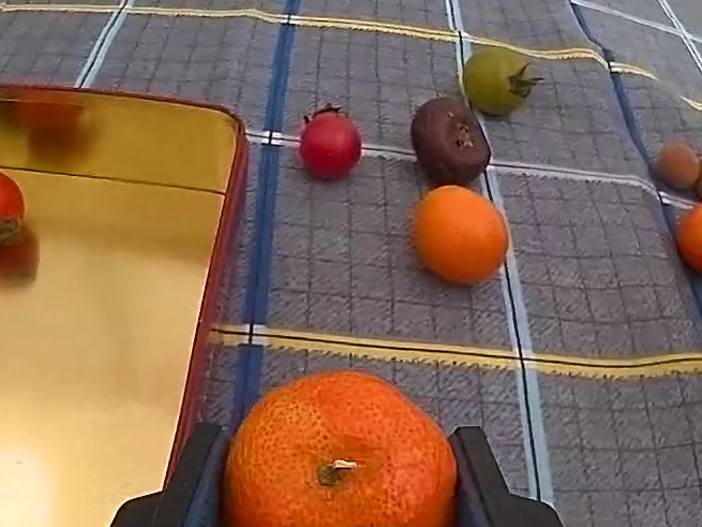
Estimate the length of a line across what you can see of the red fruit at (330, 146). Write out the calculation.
Physical span ~ 3.3 cm
Edges: (326, 179), (335, 107)
Span in the image = sqrt((335 - 326)**2 + (179 - 107)**2) = 73 px
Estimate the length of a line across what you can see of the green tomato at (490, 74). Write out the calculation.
Physical span ~ 3.6 cm
Edges: (469, 56), (521, 102)
Span in the image = sqrt((521 - 469)**2 + (102 - 56)**2) = 69 px
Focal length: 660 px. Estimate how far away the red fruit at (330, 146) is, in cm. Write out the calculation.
Distance = focal length * physical span / span in the image = 660 * 3.3 / 73 = 29.8 cm
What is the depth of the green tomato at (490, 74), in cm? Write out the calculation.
Distance = focal length * physical span / span in the image = 660 * 3.6 / 69 = 34.4 cm
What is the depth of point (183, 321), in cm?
24.0
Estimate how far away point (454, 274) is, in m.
0.251
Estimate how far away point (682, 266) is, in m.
0.289
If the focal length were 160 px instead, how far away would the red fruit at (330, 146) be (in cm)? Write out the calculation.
Distance = focal length * physical span / span in the image = 160 * 3.3 / 73 = 7.2 cm
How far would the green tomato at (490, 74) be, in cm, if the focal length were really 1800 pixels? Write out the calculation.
Distance = focal length * physical span / span in the image = 1800 * 3.6 / 69 = 93.9 cm
